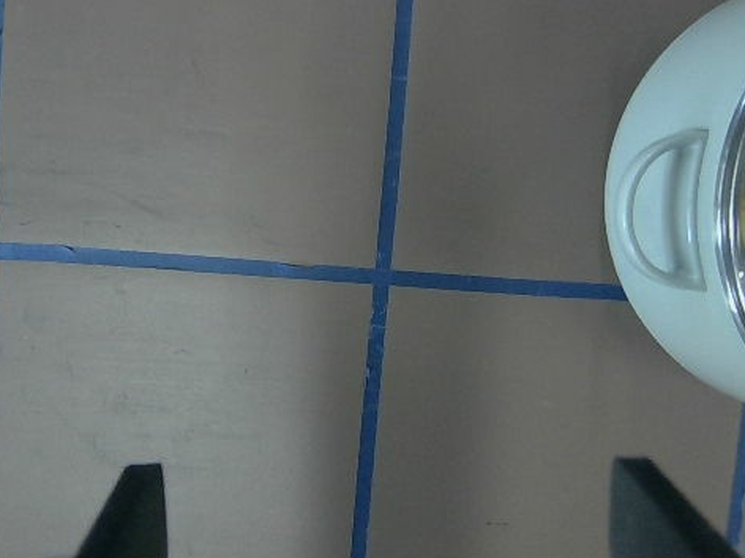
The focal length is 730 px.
> the pot located at (670, 259) less than 500 mm from the end effector fingertips
Yes.
